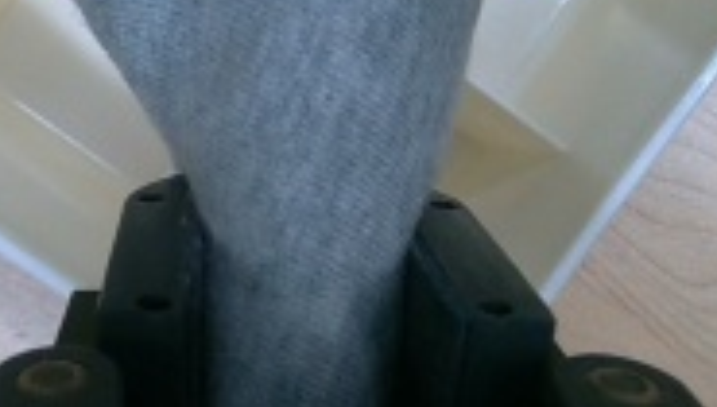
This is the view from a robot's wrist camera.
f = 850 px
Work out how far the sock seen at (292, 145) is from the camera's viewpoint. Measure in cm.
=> 8.2 centimetres
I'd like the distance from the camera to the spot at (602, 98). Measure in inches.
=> 6.4 inches
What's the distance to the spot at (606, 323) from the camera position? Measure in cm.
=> 21.8 centimetres
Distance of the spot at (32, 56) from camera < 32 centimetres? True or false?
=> True
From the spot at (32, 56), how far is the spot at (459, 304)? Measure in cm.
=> 15.1 centimetres
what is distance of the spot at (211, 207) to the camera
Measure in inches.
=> 3.4 inches
